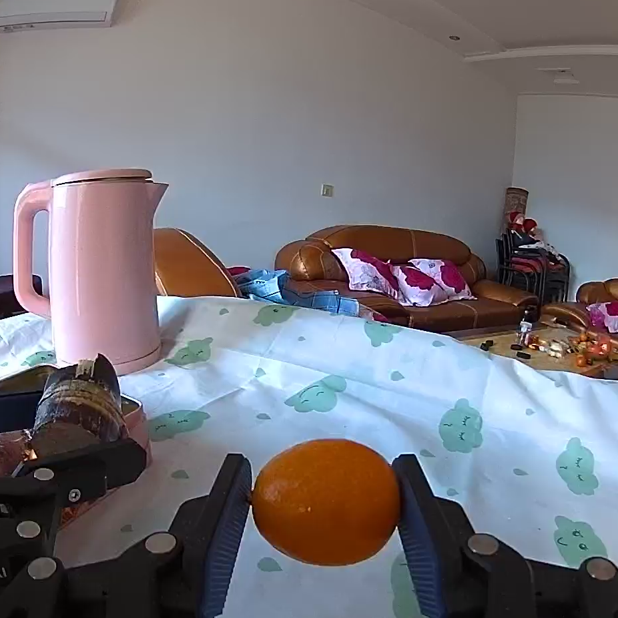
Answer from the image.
> What gripper opening do I need for the orange located at (x=326, y=497), in metres? Answer in JSON.
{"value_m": 0.038}
> Distance of the tall pink kettle from the lens, in metres? Answer in JSON.
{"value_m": 0.402}
> Where along the depth axis is the orange located at (x=326, y=497), counting from the camera, in metres? Answer in JSON.
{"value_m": 0.096}
